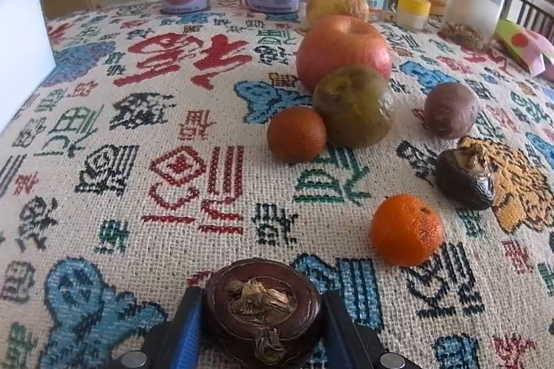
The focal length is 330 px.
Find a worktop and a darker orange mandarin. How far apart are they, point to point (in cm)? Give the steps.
Worktop: at (157, 192), depth ≈ 16.5 cm
Darker orange mandarin: at (296, 134), depth ≈ 16.5 cm
Difference in the image plane ≈ 7.8 cm
Depth difference = 16.5 − 16.5 = 0.0 cm
Distance = √(difference in the image plane² + depth difference²) = √(7.8² + 0.0²) = 7.8 cm
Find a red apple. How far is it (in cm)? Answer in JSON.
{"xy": [342, 50], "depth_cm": 18.9}
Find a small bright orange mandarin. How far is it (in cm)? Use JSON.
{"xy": [406, 229], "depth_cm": 12.7}
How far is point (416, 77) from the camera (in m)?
0.27
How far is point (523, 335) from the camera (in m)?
0.12
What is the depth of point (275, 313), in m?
0.10
